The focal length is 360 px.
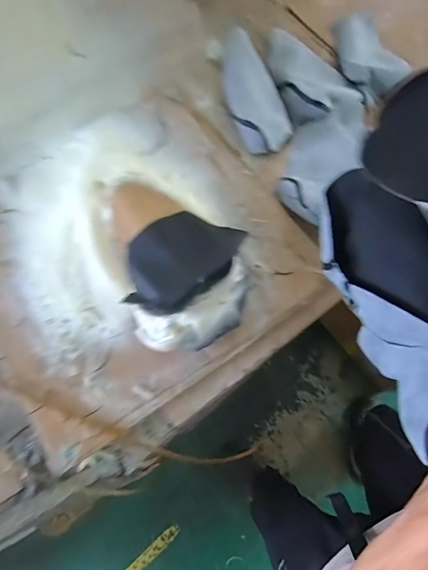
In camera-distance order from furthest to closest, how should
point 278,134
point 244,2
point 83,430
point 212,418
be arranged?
1. point 212,418
2. point 244,2
3. point 278,134
4. point 83,430

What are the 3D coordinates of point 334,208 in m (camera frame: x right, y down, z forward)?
(0.142, -0.090, 0.421)

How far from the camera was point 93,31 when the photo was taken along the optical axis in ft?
2.596

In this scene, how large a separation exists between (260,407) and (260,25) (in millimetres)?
1236

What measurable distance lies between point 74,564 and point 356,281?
4.665ft

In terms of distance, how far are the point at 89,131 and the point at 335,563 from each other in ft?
2.899

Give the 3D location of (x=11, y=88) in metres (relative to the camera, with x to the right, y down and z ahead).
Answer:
(-0.438, -0.426, 0.775)

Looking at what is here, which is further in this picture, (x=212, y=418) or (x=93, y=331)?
(x=212, y=418)

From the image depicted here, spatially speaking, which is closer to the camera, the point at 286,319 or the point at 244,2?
the point at 286,319

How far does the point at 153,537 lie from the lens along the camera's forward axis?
4.003 feet

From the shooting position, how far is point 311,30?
3.211ft

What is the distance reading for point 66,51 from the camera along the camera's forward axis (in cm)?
79.4

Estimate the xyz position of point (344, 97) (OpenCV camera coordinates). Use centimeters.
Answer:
(28.8, -41.5, 78.8)

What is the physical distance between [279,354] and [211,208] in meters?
0.848

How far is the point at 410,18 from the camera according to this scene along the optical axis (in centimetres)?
107.8

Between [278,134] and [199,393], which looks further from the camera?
[278,134]

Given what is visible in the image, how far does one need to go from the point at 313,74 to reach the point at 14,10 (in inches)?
25.71

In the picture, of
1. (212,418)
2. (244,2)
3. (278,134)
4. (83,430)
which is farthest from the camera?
(212,418)

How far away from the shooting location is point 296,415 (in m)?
1.335

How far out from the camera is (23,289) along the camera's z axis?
0.655 meters

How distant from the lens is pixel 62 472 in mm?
592

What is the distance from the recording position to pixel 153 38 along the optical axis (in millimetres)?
810

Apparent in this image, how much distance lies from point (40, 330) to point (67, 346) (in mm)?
57
